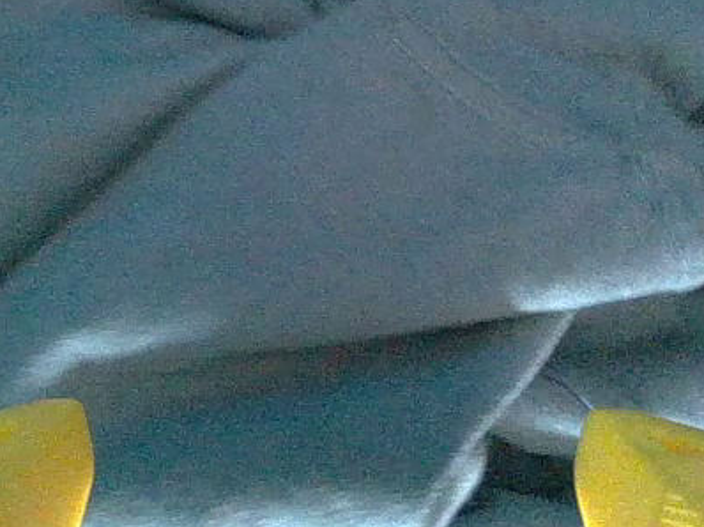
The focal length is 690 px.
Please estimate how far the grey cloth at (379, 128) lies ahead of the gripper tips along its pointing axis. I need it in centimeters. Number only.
8.5
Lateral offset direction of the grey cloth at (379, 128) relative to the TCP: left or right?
right
